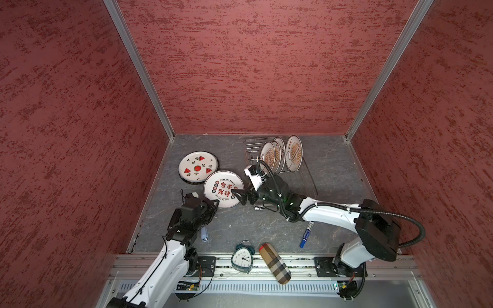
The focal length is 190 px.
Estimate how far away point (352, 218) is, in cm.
47.3
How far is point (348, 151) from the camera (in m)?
1.211
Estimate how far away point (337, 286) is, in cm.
71.8
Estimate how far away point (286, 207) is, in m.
0.626
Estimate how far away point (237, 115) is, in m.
1.165
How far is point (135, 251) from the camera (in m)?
0.797
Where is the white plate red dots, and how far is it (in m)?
(277, 139), 1.015 m
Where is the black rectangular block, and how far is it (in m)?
(171, 228), 0.643 m
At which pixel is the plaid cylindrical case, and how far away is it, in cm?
(283, 275), 70.5 cm
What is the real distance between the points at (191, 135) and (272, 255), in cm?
87.9
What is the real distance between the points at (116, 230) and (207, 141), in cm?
65.6
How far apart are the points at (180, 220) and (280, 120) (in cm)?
82.3
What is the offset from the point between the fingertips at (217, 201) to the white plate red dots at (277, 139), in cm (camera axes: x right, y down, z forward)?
29.6, -29.6, 15.6
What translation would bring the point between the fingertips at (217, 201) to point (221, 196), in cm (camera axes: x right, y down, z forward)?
1.3, -1.9, 2.2
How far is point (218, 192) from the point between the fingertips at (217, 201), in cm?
4.5
